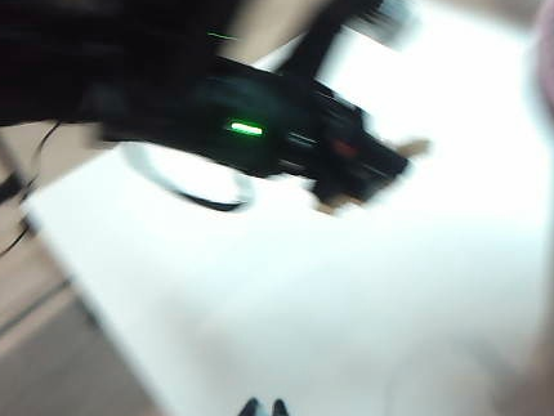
**Along the viewing direction, how far away is pixel (369, 54), in cm? Digits only.**
77.9

**Pixel (396, 4) or pixel (280, 255): which one is farther away from the camera?**
pixel (280, 255)

**Estimate depth: pixel (491, 170). Report lengths in cm. Digits only.**
57.9

**How far away from the viewer does pixel (244, 48) sit, in cm? Digits only.**
238.9

**distance from camera to pixel (315, 368), in cm? Digits only.**
47.7

**please estimate depth for pixel (235, 139)
Report lengths in cm. Digits only.**
30.8

